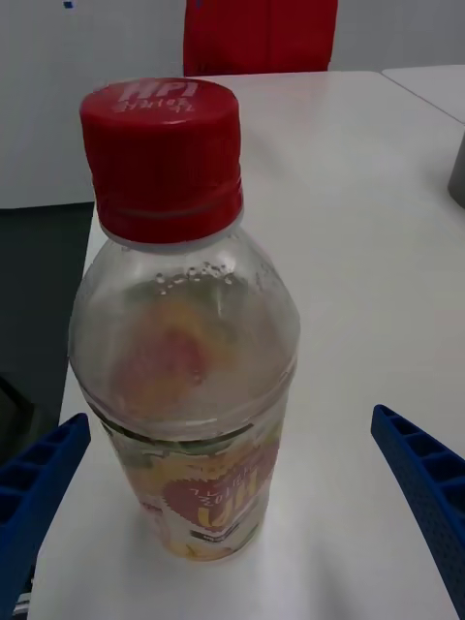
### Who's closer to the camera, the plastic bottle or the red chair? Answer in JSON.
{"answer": "plastic bottle"}

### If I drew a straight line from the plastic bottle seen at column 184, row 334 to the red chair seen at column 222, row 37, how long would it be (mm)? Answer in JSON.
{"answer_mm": 1002}

